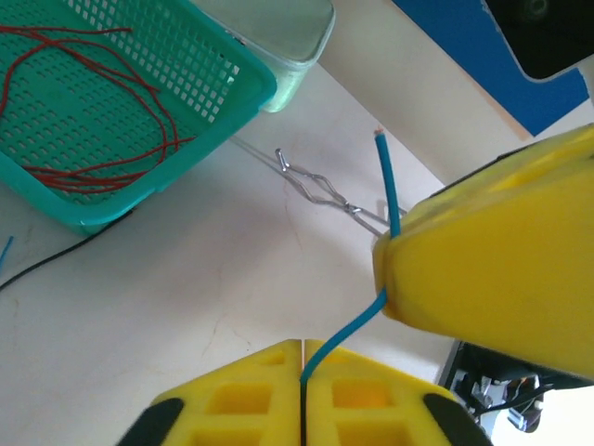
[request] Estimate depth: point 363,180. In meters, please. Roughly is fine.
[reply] 0.53 meters.
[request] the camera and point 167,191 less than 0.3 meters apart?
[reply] No.
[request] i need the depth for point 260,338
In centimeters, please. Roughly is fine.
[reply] About 35 centimeters from the camera.
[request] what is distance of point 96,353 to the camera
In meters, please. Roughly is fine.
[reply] 0.28 meters, roughly.
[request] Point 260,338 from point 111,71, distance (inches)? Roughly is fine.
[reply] Best guess: 14 inches.
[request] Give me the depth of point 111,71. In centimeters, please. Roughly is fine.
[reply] That's 42 centimeters.
